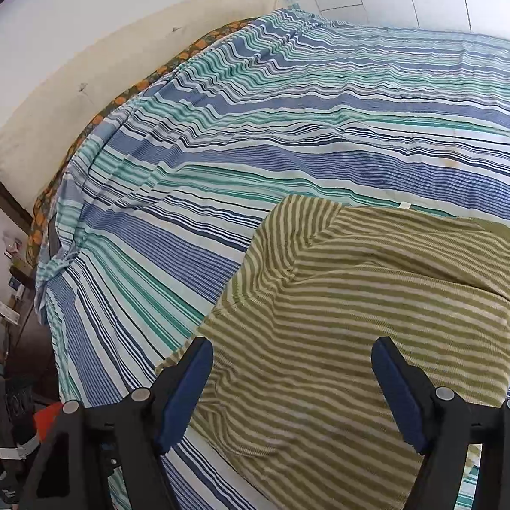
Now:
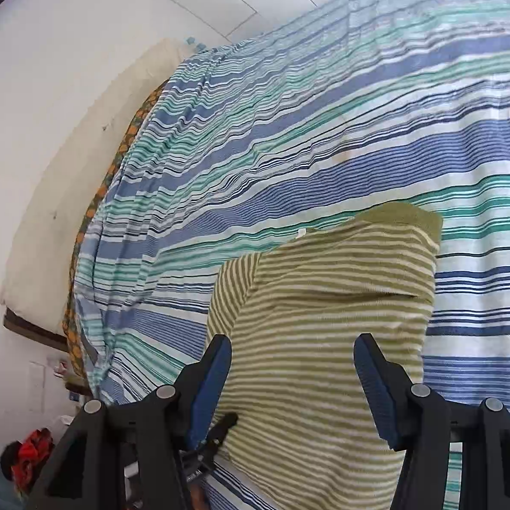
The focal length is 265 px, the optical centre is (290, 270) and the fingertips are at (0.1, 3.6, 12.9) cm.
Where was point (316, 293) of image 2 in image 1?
[420, 266]
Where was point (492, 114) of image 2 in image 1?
out of view
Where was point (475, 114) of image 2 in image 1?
out of view
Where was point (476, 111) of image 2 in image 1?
out of view
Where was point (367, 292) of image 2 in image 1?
[479, 288]
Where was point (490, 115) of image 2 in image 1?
out of view
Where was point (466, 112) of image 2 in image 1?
out of view
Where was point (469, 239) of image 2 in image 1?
out of view
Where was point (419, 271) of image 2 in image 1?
out of view
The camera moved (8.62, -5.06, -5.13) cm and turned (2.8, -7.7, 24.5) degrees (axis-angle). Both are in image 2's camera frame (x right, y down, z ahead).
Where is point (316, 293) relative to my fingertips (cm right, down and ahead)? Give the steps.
In image 1: (420, 266)
Lens distortion: large, but it mostly cancels out here
Corrected for the turn = (420, 266) rotated by (-2.8, 7.7, -24.5) degrees = (454, 213)
Shift in x = 454 - 316 = 138 px
Pixels from centre = 454 - 290 = 164 px
Depth = (focal length × move right - pixels from centre × move ahead) / shift = (265 × 8.62 - 164 × (-5.13)) / 138 = (2284.3 - (-841.32)) / 138 = 3125.62 / 138 = 22.6 cm
Right of the camera = (x - centre x) × depth / focal length = (316 - 290) × 22.6 / 265 = 2.2 cm
Down from the camera = (y - centre y) × depth / focal length = (293 - 270) × 22.6 / 265 = 2.0 cm
From the fingertips = (right, down, depth) - fingertips = (2.2, 2.0, 22.6) - (0.1, 3.6, 12.9) = (2.1, -1.6, 9.7) cm
Between the fingers? no
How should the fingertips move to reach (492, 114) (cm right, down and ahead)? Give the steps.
In image 1: out of view, so can't triangulate
Depth ≈ 15.9 cm
Right of the camera ≈ 18.8 cm
Down from the camera ≈ -14.5 cm
From the fingertips = (right, down, depth) - fingertips = (18.8, -14.5, 15.9) - (0.1, 3.6, 12.9) = (18.7, -18.1, 3.0) cm
Between the fingers? no
